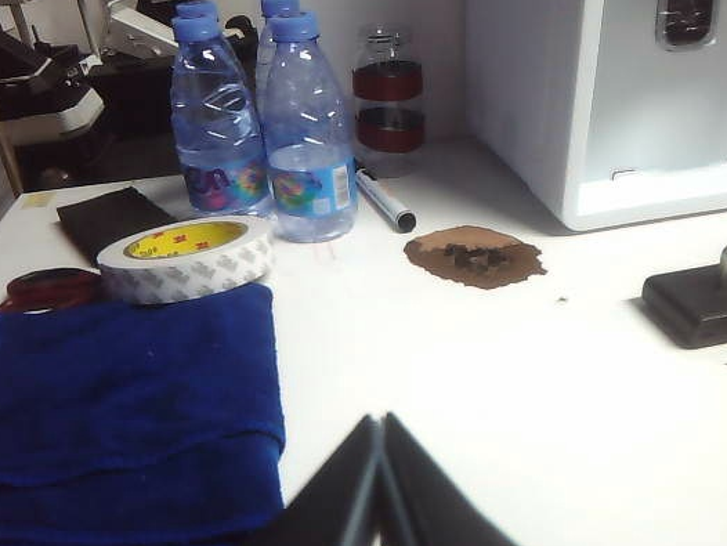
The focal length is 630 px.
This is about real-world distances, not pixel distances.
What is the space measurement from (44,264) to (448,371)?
13.49 inches

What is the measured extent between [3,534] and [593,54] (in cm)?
42.0

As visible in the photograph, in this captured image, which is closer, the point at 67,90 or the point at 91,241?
the point at 91,241

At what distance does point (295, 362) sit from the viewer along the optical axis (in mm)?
375

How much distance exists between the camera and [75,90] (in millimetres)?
2571

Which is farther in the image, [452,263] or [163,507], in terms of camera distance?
[452,263]

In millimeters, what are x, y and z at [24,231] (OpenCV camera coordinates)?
(-299, -37, 565)

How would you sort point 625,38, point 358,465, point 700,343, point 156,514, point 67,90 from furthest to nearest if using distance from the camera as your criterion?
point 67,90, point 625,38, point 700,343, point 156,514, point 358,465

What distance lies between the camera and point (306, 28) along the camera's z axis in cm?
44.0

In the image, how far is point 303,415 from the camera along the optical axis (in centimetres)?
33.8

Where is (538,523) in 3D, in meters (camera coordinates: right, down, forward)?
(0.076, 0.108, 0.269)

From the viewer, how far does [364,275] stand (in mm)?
451

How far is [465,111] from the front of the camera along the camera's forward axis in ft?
2.157

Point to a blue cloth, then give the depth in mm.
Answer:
[89, 416], 324 mm

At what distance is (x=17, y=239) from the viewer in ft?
1.810

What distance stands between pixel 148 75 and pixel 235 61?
9.507ft

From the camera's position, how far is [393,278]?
0.445 m

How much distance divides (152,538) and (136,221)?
307 mm
